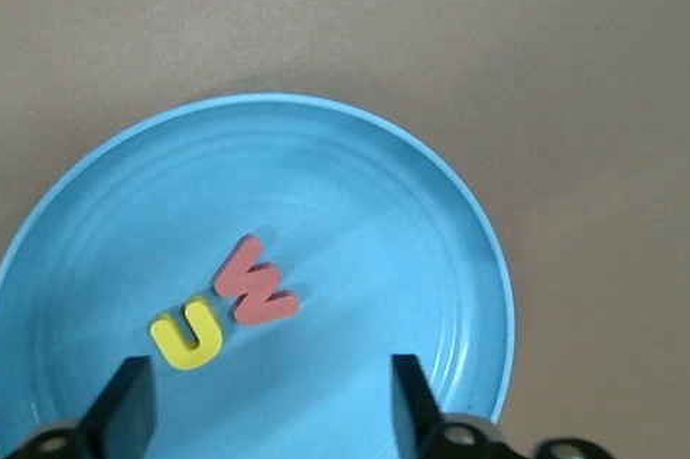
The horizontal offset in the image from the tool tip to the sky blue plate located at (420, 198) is 55 mm to the right.
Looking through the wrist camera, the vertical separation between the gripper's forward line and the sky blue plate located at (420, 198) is 42 mm up.
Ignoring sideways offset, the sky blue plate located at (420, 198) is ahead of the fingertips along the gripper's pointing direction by 61 mm.
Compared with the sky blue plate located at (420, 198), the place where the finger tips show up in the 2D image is lower.
